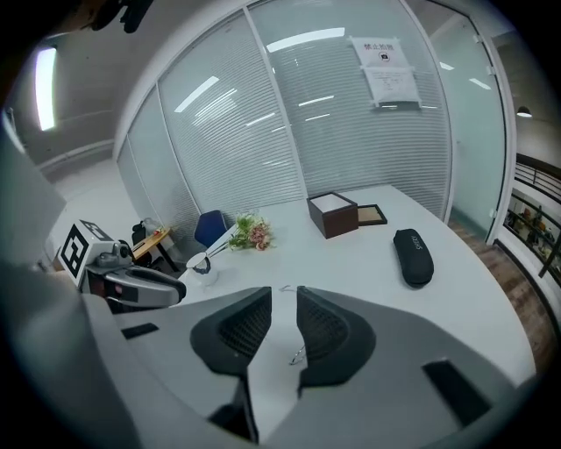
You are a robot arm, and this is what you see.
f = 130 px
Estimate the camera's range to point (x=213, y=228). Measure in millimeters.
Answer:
1129 mm, roughly.
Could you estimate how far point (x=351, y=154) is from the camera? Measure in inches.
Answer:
It's about 27.6 in away.
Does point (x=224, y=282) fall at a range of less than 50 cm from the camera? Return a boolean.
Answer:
true
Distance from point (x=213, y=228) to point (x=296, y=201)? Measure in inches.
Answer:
Roughly 31.3 in in a straight line.
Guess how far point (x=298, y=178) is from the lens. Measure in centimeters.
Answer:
That's 84.6 cm.
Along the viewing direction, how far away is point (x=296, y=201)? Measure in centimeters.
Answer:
About 88.2 cm.
